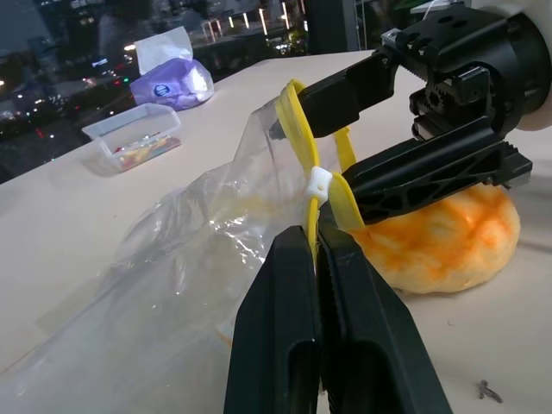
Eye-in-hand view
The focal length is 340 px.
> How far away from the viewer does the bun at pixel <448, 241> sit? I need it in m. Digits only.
0.15
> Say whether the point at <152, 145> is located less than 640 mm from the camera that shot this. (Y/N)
Y
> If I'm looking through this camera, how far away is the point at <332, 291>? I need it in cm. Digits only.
7
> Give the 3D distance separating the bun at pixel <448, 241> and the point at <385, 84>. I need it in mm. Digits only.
79
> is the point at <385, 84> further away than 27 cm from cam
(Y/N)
N
